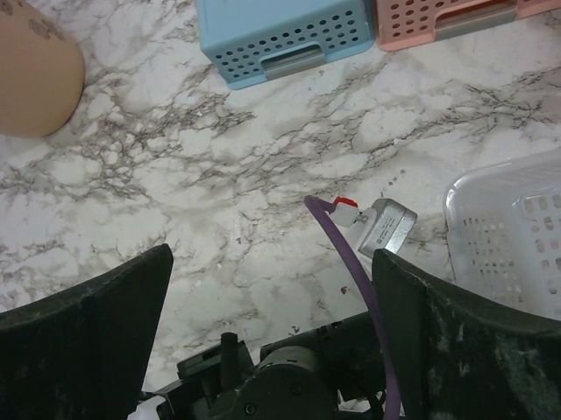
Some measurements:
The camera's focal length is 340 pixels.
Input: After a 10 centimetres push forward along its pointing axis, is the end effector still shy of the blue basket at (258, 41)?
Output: yes
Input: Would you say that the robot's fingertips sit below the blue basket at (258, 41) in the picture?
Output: yes
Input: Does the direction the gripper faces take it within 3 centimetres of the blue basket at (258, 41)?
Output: no
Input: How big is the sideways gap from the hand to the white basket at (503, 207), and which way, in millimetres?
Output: right 240 millimetres
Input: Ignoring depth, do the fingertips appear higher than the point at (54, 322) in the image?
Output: yes
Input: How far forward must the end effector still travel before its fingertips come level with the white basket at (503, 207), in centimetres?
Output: 15.4 centimetres
